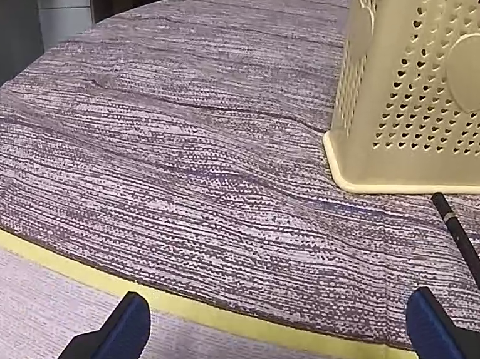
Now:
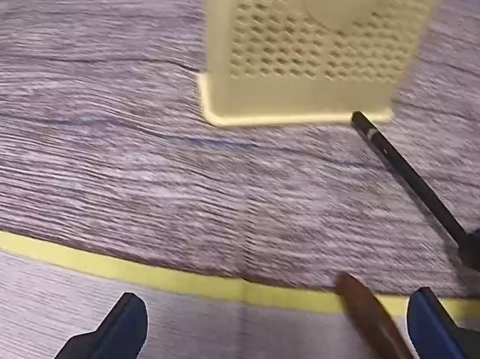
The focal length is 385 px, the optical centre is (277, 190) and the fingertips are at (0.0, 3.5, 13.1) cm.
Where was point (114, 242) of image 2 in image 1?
[259, 304]
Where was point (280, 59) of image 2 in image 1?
[417, 134]
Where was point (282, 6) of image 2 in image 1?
[430, 86]
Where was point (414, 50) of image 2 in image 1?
out of view
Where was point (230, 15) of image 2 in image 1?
[383, 91]
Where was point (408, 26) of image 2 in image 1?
out of view
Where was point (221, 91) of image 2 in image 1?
[359, 159]
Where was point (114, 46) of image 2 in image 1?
[231, 94]
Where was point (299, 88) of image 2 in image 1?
[427, 161]
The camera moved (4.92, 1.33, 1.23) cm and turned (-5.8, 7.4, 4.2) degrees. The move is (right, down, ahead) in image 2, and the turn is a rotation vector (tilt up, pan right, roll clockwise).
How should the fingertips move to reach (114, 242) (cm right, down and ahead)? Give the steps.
In image 1: (259, 304)
Lens distortion: too large to triangulate
Depth by eye ≈ 17.3 cm
Right of the camera ≈ -7.9 cm
Down from the camera ≈ 2.5 cm
From the fingertips = (right, down, depth) - fingertips = (-7.9, 2.5, 17.3) - (0.0, 3.5, 13.1) = (-7.9, -1.0, 4.2) cm
Is that point where the fingertips would close? no
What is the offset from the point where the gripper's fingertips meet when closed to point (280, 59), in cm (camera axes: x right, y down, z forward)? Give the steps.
In image 1: (417, 134)
Lens distortion: too large to triangulate
Depth by eye ≈ 20.8 cm
Right of the camera ≈ 0.1 cm
Down from the camera ≈ -7.4 cm
From the fingertips = (right, down, depth) - fingertips = (0.1, -7.4, 20.8) - (0.0, 3.5, 13.1) = (0.1, -10.9, 7.7) cm
Is that point where the fingertips would close? no
